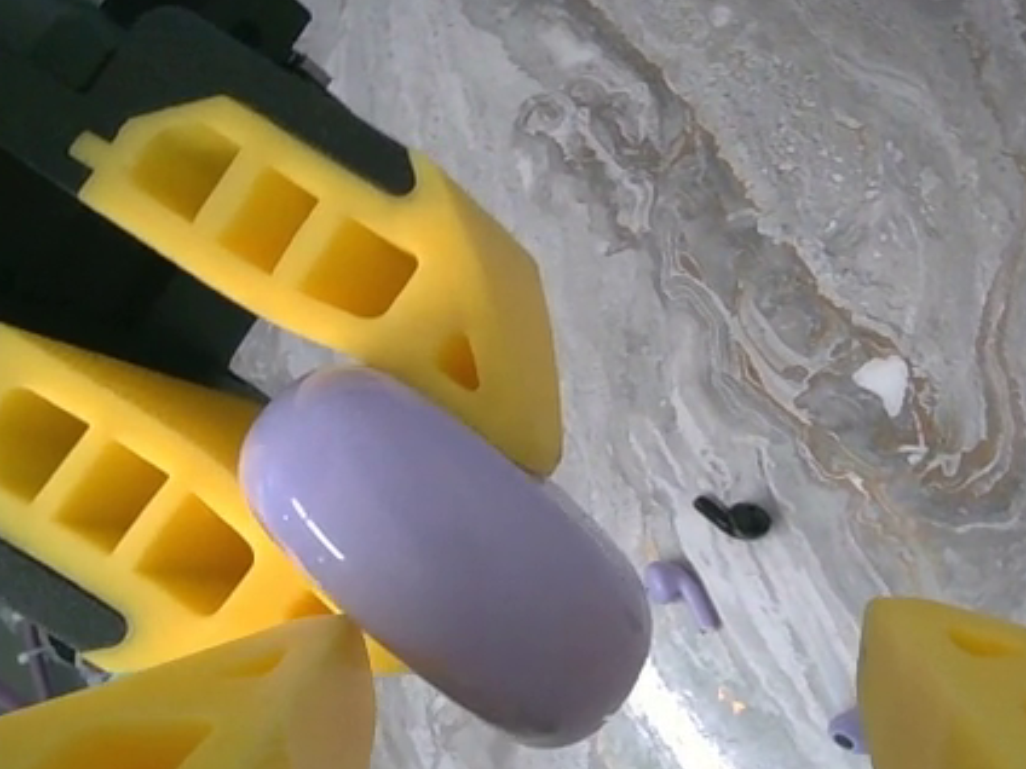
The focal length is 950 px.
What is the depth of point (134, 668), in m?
0.103
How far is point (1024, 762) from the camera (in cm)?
6.1
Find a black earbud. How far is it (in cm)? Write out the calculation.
Pixel: (736, 521)
Edges: (701, 515), (773, 524)
Size in pixels = sqrt((773 - 701)^2 + (524 - 515)^2) = 73 px
True size ≈ 2.7 cm
Distance from the camera = focal length * true size / size in pixels = 950 * 2.7 / 73 = 35.1 cm
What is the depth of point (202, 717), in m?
0.070
